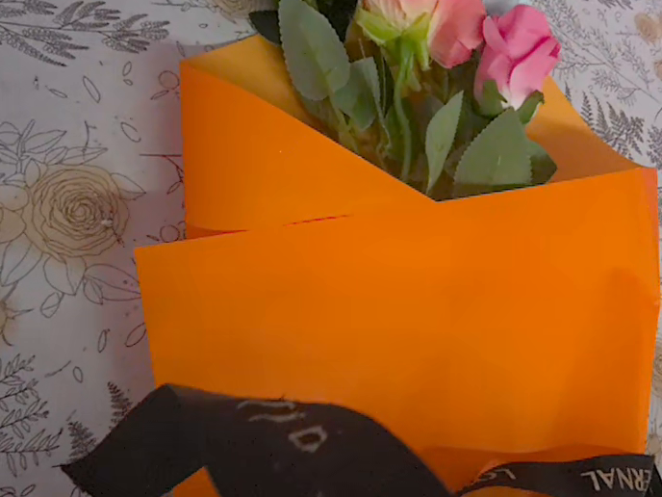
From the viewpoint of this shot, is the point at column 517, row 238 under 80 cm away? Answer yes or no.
yes

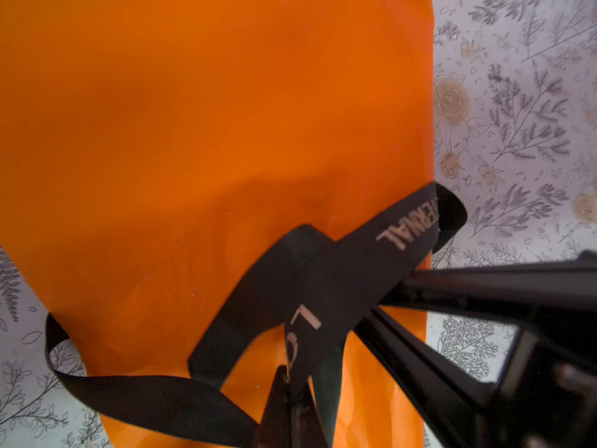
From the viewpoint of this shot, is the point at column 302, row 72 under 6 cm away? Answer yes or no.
no

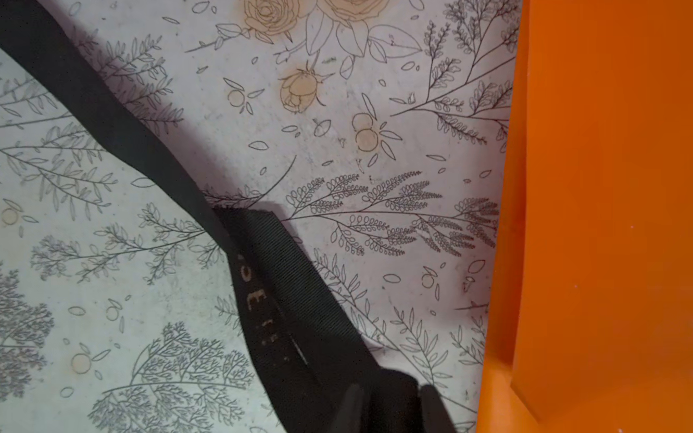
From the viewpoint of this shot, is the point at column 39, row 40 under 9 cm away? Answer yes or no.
no

